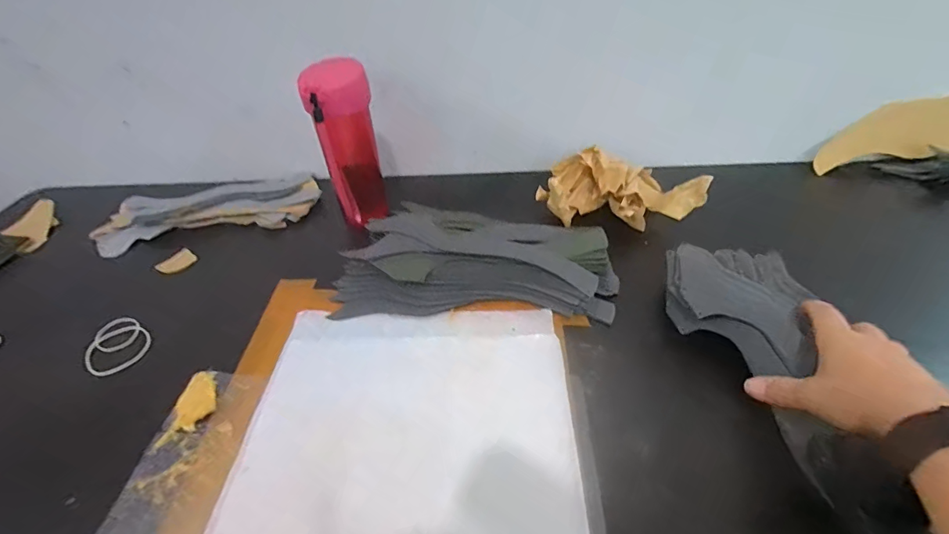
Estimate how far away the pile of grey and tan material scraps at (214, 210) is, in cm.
66.8
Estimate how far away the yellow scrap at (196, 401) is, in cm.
40.7
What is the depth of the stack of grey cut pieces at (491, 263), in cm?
50.1
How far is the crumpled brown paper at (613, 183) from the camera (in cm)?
56.3
